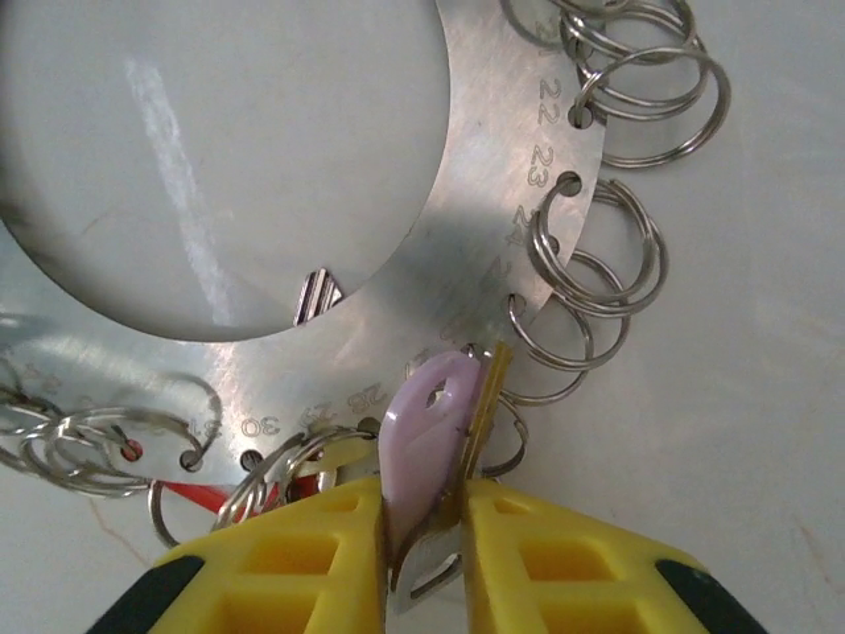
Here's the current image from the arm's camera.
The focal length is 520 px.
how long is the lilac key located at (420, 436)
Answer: about 3.0 cm
